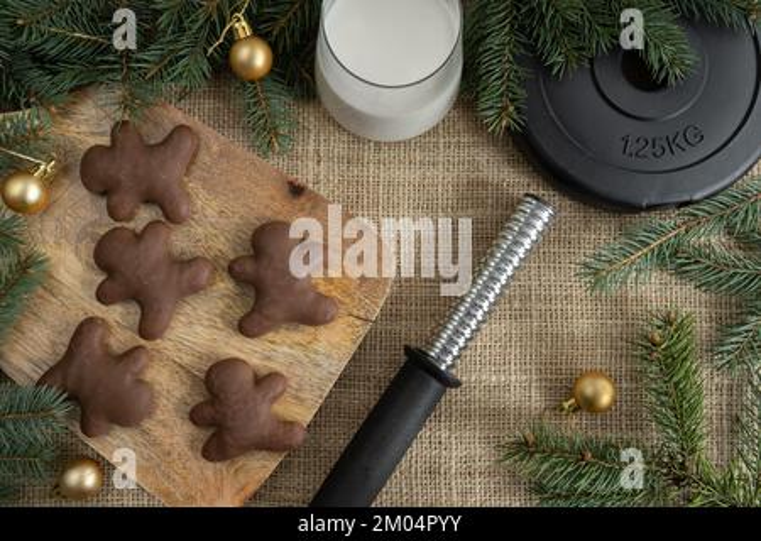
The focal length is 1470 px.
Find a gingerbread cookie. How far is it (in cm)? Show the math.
Position in the image: (147, 274)
Edges: (102, 239), (181, 298)
Size in the image = √((181 − 102)² + (298 − 239)²) = 99 px
Physical size ≈ 6.2 cm
Distance = focal length × physical size ÷ size in the image = 1470 × 6.2 ÷ 99 = 92.1 cm
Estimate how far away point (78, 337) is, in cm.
92.0
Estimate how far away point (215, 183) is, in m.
0.939
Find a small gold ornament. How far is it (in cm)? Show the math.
Position in the image: (249, 53)
Edges: (237, 16), (257, 80)
Size in the image = √((257 − 237)² + (80 − 16)²) = 67 px
Physical size ≈ 4.2 cm
Distance = focal length × physical size ÷ size in the image = 1470 × 4.2 ÷ 67 = 92.1 cm
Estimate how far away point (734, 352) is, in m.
0.943
